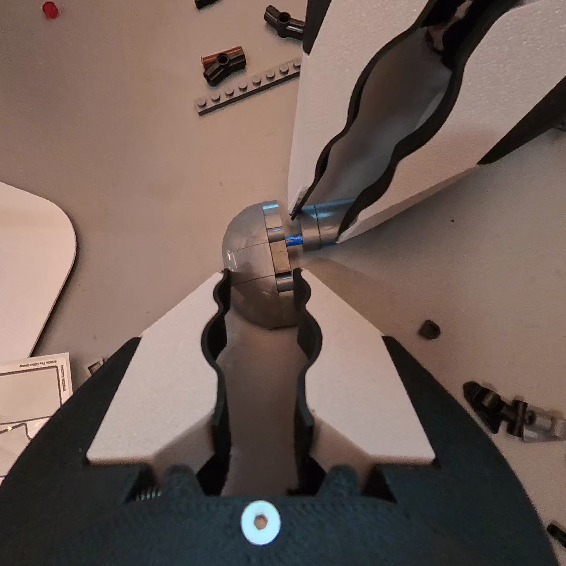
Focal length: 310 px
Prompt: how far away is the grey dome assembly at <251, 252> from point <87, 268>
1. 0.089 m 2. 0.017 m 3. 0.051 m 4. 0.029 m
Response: 1

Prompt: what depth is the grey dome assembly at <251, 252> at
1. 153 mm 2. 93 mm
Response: 1

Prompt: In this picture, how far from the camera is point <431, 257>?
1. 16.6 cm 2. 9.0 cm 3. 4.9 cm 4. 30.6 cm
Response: 1

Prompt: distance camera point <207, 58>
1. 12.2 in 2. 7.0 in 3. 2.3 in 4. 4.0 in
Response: 2

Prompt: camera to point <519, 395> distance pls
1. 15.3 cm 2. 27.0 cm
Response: 1

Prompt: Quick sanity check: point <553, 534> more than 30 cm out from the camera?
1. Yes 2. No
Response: 2

